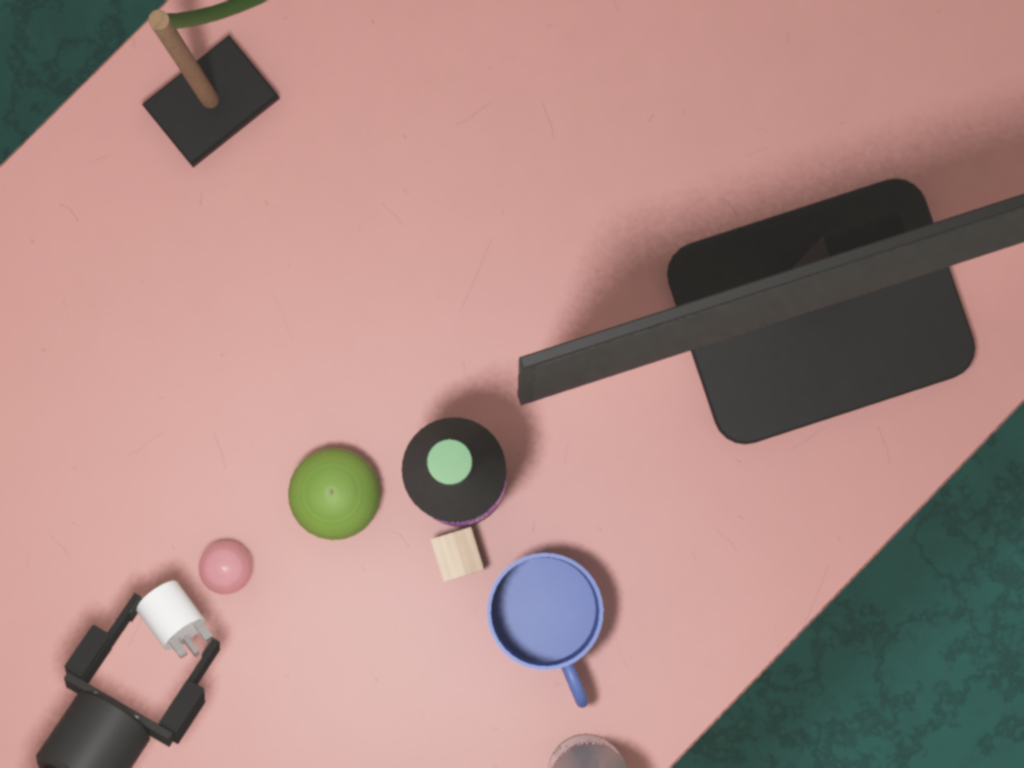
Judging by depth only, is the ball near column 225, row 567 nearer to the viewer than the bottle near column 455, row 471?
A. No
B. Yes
A. No
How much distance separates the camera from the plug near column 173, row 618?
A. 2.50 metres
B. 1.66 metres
B. 1.66 metres
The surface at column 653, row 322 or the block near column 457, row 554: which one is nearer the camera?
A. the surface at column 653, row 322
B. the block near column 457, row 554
A. the surface at column 653, row 322
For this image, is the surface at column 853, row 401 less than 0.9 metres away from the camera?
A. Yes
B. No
B. No
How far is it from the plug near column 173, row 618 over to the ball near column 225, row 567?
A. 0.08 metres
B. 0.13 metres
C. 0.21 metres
B. 0.13 metres
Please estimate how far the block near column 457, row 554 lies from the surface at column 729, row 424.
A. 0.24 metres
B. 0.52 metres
A. 0.24 metres
